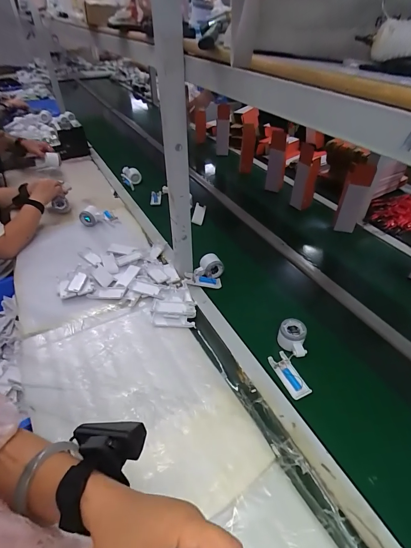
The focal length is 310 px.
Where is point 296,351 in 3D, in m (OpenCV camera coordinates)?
(0.201, 0.169, 0.671)

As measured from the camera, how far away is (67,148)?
1.496 metres

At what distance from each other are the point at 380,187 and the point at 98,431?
50.47 inches

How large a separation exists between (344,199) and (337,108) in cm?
78.9

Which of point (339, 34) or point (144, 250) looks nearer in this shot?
point (339, 34)

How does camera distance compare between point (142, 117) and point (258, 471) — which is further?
point (142, 117)

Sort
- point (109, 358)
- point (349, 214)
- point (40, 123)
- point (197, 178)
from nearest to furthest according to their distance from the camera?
point (109, 358) < point (349, 214) < point (197, 178) < point (40, 123)

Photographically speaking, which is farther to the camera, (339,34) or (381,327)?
(381,327)

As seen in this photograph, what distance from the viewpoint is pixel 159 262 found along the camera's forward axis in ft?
2.997

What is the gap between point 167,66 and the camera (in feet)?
1.885

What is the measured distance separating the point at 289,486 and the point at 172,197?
0.606m

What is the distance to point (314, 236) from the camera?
1123 mm

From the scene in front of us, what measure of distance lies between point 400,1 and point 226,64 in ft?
0.722

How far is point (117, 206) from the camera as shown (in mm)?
1181

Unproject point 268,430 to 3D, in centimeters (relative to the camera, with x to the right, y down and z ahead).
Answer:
(11.7, 29.1, 56.9)

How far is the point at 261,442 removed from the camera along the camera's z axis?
0.543 metres

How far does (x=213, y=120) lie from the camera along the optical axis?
1.719m

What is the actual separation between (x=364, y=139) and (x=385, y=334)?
24.14 inches

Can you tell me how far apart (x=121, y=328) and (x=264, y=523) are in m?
0.468

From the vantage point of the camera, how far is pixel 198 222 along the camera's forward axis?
3.683ft

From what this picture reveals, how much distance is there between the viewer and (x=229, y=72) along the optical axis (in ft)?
1.462

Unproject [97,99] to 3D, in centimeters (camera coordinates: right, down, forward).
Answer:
(-82.4, -133.5, 234.3)

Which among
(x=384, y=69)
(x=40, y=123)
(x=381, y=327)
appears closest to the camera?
(x=384, y=69)
